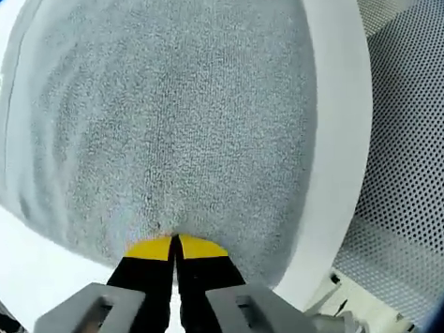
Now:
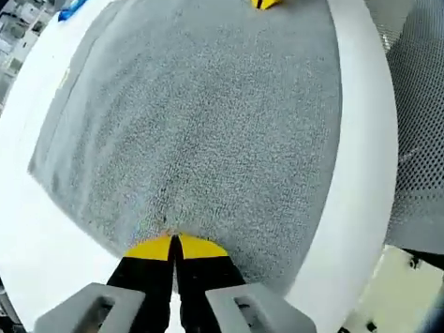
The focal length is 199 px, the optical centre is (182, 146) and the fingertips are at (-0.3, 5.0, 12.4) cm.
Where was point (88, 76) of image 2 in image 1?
[24, 80]
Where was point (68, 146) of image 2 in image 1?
[25, 167]
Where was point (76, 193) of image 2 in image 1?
[51, 216]
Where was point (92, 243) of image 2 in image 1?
[89, 263]
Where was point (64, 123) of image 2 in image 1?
[12, 140]
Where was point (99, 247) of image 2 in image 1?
[99, 265]
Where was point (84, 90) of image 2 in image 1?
[24, 99]
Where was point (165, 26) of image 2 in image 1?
[103, 4]
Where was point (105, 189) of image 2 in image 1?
[82, 206]
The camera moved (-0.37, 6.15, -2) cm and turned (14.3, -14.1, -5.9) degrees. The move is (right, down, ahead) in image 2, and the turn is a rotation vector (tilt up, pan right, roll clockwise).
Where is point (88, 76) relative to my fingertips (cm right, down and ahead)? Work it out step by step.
Match in image 1: (24, 80)
Lens distortion: too large to triangulate
Depth by eye ≈ 23.2 cm
Right of the camera ≈ -12.6 cm
Down from the camera ≈ -9.3 cm
Offset = (right, down, depth) - fingertips = (-12.6, -9.3, 23.2) - (-0.3, 5.0, 12.4) = (-12.3, -14.3, 10.8) cm
If I closed now, would that point be between the fingertips? no
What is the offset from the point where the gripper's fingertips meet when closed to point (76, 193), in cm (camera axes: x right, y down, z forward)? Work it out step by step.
Match in image 1: (51, 216)
Lens distortion: too large to triangulate
Depth by eye ≈ 18.0 cm
Right of the camera ≈ -11.0 cm
Down from the camera ≈ 4.9 cm
Offset = (right, down, depth) - fingertips = (-11.0, 4.9, 18.0) - (-0.3, 5.0, 12.4) = (-10.7, -0.1, 5.6) cm
If I closed now, would that point be between the fingertips? no
